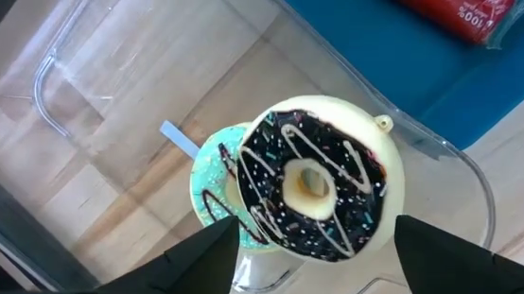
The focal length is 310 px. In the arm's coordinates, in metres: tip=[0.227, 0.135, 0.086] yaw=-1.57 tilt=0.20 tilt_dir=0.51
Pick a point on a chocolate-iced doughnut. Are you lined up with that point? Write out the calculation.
Chocolate-iced doughnut: pixel (315, 190)
Spot straight below the gripper: (320, 203)
Error right in the picture ≈ -0.003 m
Error up in the picture ≈ 0.004 m
Picture right, in the arm's axes = (cos(yaw), sin(yaw)) = (cos(-1.57), sin(-1.57)) = (0.001, -1.000)
Picture up, in the arm's axes = (-sin(yaw), cos(yaw)) = (1.000, 0.001)
Move = error right · picture right + error up · picture up = -0.003 · (0.001, -1.000) + 0.004 · (1.000, 0.001) = (0.004, 0.003) m
New position = tip + move = (0.227, 0.135) + (0.004, 0.003) = (0.231, 0.138) m
Distance to move = √(0.004² + 0.003²) = 0.005 m
Lined up (within 0.02 m)? 0.005 < 0.02, so yes
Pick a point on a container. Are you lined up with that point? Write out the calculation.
Container: pixel (80, 85)
Spot straight below the gripper: (320, 203)
Error right in the picture ≈ -0.169 m
Error up in the picture ≈ 0.061 m
Picture right, in the arm's axes = (cos(yaw), sin(yaw)) = (cos(-1.57), sin(-1.57)) = (0.001, -1.000)
Picture up, in the arm's axes = (-sin(yaw), cos(yaw)) = (1.000, 0.001)
Move = error right · picture right + error up · picture up = -0.169 · (0.001, -1.000) + 0.061 · (1.000, 0.001) = (0.061, 0.169) m
New position = tip + move = (0.227, 0.135) + (0.061, 0.169) = (0.288, 0.304) m
Distance to move = √(0.061² + 0.169²) = 0.180 m
Lined up (within 0.02 m)? 0.180 ≥ 0.02, so no
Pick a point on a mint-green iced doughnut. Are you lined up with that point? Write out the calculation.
Mint-green iced doughnut: pixel (216, 185)
Spot straight below the gripper: (320, 203)
Error right in the picture ≈ -0.062 m
Error up in the picture ≈ -0.001 m
Picture right, in the arm's axes = (cos(yaw), sin(yaw)) = (cos(-1.57), sin(-1.57)) = (0.001, -1.000)
Picture up, in the arm's axes = (-sin(yaw), cos(yaw)) = (1.000, 0.001)
Move = error right · picture right + error up · picture up = -0.062 · (0.001, -1.000) + (-0.001) · (1.000, 0.001) = (-0.001, 0.062) m
New position = tip + move = (0.227, 0.135) + (-0.001, 0.062) = (0.226, 0.197) m
Distance to move = √((-0.001)² + 0.062²) = 0.062 m
Lined up (within 0.02 m)? 0.062 ≥ 0.02, so no
